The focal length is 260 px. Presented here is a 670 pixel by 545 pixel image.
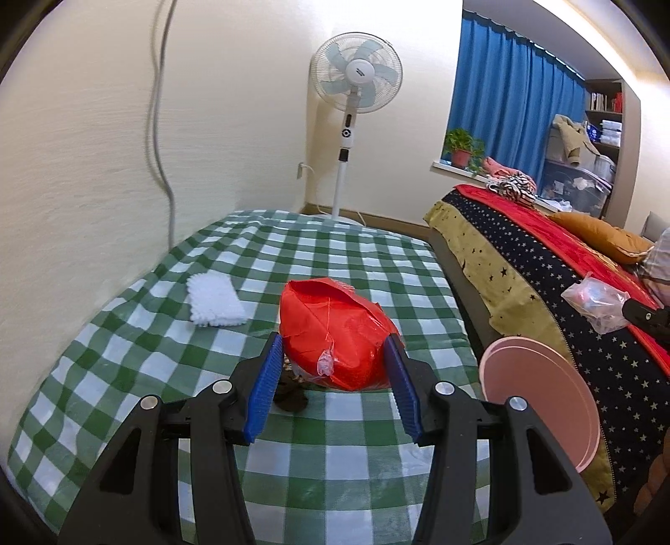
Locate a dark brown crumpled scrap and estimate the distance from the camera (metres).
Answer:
(291, 394), 0.190 metres

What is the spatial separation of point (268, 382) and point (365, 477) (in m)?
0.139

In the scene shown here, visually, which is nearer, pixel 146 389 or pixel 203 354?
pixel 146 389

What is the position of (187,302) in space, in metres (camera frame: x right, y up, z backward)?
(-0.183, -0.035, -0.282)

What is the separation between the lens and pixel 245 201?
673mm

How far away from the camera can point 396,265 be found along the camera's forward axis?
1.502ft

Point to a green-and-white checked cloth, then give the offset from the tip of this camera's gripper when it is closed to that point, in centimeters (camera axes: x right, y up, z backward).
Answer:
[126,377], offset (-20.0, -6.5, -4.1)

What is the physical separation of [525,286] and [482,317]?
0.643 ft

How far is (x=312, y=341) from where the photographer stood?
10.9 centimetres

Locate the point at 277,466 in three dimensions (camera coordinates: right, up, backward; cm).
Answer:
(-4.4, -14.5, -15.2)

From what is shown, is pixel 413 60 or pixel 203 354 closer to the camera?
pixel 203 354

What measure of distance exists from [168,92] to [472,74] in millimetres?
2379

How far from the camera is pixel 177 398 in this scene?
0.178 metres

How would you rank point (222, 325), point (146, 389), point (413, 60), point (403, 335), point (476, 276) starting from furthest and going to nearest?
point (413, 60) → point (476, 276) → point (403, 335) → point (222, 325) → point (146, 389)

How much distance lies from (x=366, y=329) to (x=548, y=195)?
2.718 metres

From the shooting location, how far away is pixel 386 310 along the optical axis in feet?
1.123

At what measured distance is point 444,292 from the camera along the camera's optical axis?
0.394 meters

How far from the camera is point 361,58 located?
87.3 cm

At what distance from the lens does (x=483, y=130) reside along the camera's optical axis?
1.737m
